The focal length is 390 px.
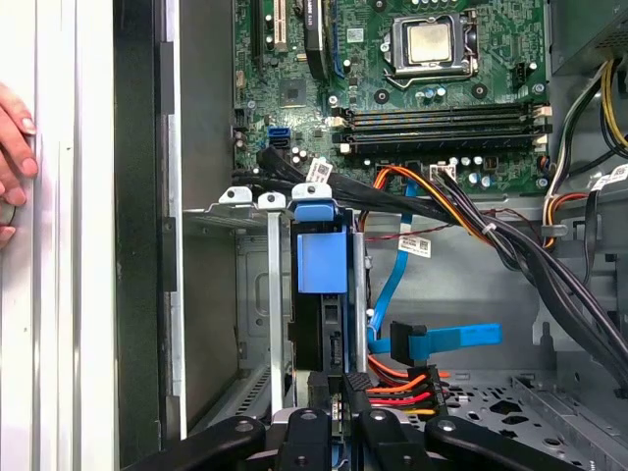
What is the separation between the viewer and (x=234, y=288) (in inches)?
12.72

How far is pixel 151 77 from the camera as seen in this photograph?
16.4cm

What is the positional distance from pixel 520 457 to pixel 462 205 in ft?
0.612

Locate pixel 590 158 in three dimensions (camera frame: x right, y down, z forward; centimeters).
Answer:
(21.6, -6.4, 29.9)

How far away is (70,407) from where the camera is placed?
13.99 inches

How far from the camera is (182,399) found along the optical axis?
16.8 centimetres

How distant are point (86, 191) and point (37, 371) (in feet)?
0.572

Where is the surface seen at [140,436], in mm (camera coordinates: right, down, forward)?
(-72, 82, 162)

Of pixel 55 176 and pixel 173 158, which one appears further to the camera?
pixel 55 176

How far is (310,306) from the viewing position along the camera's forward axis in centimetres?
17.7

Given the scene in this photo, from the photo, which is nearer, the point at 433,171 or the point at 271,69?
the point at 433,171

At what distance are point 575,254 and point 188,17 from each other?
11.12 inches

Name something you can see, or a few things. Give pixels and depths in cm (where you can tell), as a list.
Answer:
- metal drive cage [253, 295]: 33.0 cm
- blue data cable [442, 339]
- red-orange power plug [425, 386]: 17.7 cm
- disk [319, 285]: 17.2 cm

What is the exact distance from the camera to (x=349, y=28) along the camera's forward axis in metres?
0.316

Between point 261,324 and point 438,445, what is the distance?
0.246 m

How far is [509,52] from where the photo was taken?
11.89 inches

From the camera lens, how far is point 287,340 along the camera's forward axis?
17.7cm

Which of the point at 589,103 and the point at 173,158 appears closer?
the point at 173,158
